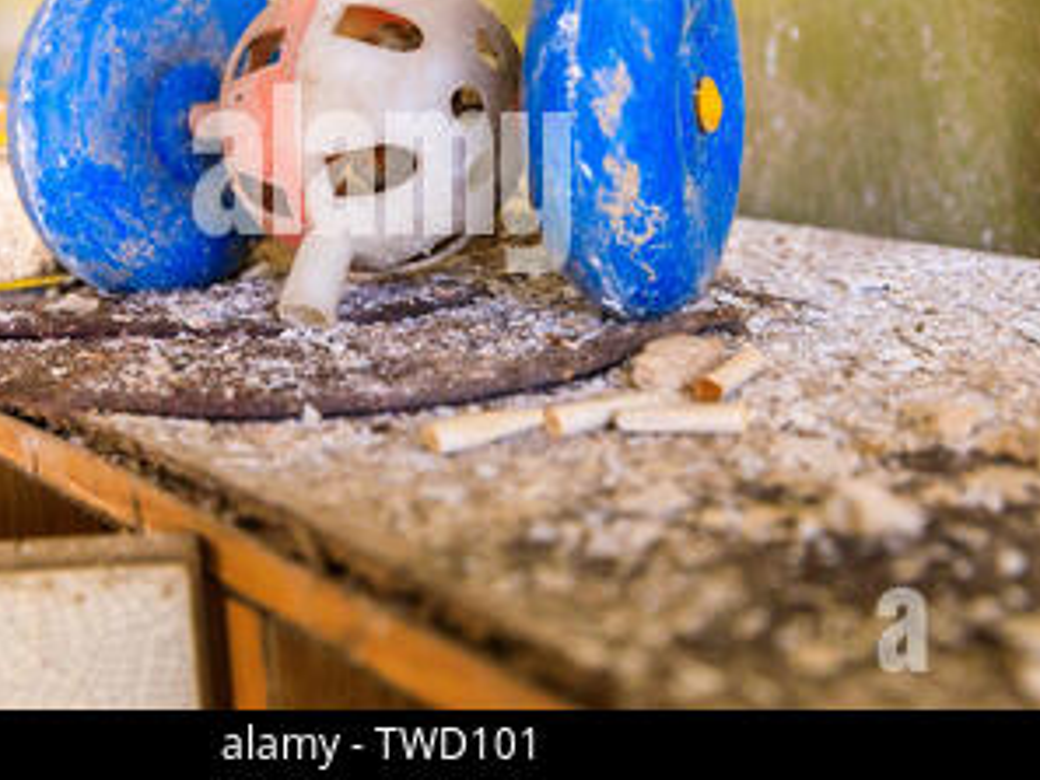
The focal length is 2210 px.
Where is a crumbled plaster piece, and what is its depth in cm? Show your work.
Pixel: (873, 512)
Endpoints: (828, 505), (922, 522)
Apparent size = sqrt((922 - 828)**2 + (522 - 505)**2) = 96 px
True size ~ 1.9 cm
Distance from the camera = focal length * true size / apparent size = 2210 * 1.9 / 96 = 43.7 cm
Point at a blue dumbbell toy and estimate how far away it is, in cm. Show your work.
Pixel: (579, 82)
Endpoints: (12, 117), (740, 103)
Apparent size = sqrt((740 - 12)**2 + (117 - 103)**2) = 728 px
True size ~ 19.0 cm
Distance from the camera = focal length * true size / apparent size = 2210 * 19.0 / 728 = 57.7 cm
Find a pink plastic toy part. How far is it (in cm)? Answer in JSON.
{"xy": [365, 124], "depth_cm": 57.1}
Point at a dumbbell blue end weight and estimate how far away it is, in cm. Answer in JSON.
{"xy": [635, 106], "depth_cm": 53.3}
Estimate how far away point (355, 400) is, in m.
0.519
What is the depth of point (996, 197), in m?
0.668
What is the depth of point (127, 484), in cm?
50.1
